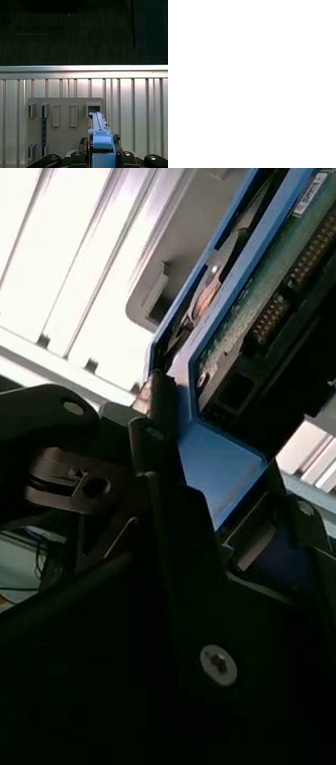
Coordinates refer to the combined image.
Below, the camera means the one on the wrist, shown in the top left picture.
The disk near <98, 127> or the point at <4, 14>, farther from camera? The point at <4, 14>
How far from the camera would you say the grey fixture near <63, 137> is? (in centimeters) 37.0 centimeters
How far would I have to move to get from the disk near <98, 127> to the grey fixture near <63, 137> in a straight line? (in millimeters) 226 millimeters
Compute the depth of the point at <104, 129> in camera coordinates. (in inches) 6.6 inches
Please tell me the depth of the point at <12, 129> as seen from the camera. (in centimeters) 38.5 centimeters
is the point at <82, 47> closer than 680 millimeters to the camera No
